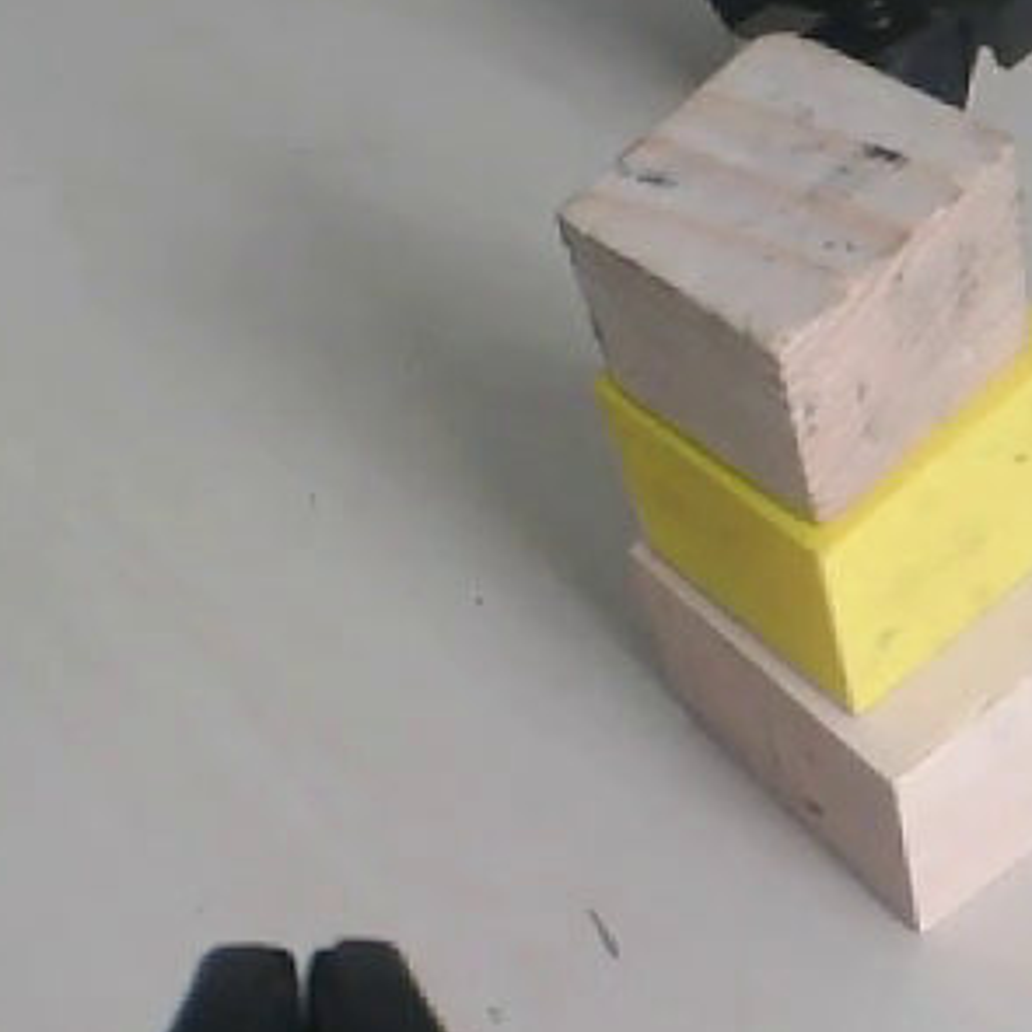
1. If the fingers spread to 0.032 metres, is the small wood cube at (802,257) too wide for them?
yes
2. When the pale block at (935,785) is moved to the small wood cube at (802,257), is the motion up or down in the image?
up
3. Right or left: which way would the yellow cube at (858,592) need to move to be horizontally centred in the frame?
left
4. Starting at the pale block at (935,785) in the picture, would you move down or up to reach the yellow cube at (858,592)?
up
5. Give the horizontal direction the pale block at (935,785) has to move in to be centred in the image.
left
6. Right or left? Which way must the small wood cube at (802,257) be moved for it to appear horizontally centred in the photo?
left
